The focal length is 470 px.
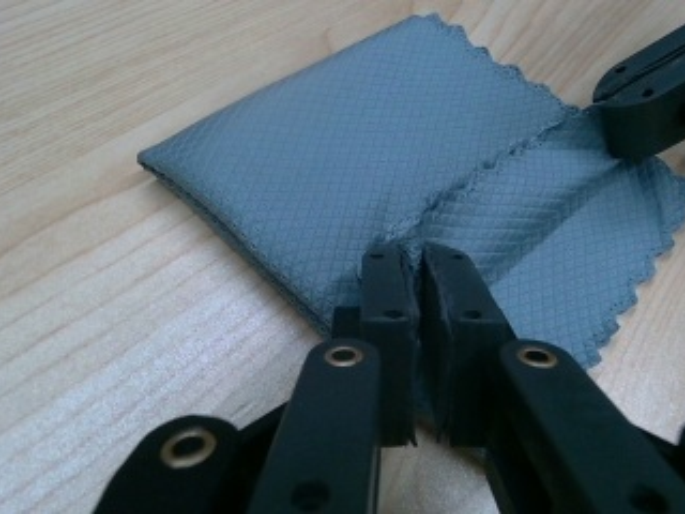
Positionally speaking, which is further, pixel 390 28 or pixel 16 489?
pixel 390 28

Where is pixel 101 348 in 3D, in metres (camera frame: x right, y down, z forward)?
(-0.055, 0.021, 0.108)

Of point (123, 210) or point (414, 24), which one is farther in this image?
point (414, 24)

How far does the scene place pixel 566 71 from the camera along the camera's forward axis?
0.183 m

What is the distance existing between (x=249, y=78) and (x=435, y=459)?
0.439ft

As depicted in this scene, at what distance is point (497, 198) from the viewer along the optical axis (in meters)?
0.115

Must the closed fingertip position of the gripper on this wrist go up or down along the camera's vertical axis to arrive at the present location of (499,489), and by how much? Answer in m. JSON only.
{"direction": "down", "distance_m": 0.027}

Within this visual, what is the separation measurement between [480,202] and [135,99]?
0.373 feet

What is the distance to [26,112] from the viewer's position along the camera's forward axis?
0.475 ft

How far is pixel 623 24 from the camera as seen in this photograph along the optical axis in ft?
0.683

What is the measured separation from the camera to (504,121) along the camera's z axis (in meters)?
0.147

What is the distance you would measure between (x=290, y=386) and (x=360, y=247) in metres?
0.036

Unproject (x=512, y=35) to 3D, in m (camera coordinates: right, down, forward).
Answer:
(0.073, -0.095, 0.194)

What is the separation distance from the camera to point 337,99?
142 millimetres

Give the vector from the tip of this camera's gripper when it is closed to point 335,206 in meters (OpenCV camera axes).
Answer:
(-0.017, -0.020, 0.000)

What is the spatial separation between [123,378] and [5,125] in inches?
3.57

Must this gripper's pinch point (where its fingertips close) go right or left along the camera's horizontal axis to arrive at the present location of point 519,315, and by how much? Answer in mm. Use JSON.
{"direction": "right", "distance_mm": 24}

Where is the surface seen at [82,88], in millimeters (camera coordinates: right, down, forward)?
(-83, -54, 153)

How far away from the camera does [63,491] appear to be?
9.2 centimetres

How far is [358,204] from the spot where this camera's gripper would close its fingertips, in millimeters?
24

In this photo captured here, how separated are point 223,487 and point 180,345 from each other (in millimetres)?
62

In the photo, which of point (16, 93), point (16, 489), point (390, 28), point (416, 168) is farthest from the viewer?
point (390, 28)

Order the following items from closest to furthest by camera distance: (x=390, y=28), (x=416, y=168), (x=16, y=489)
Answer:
(x=16, y=489)
(x=416, y=168)
(x=390, y=28)

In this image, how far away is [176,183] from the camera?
116 mm

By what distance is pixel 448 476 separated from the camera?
0.324 ft

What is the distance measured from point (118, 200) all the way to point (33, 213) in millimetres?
21
